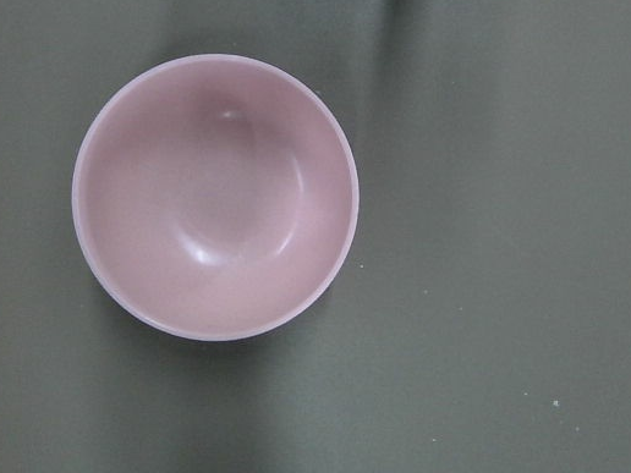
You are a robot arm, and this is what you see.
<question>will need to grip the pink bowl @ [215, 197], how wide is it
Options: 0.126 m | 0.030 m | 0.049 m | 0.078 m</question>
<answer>0.126 m</answer>
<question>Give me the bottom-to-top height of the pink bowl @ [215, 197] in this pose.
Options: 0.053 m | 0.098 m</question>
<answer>0.053 m</answer>
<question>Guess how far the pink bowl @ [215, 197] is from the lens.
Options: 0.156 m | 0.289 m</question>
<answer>0.289 m</answer>
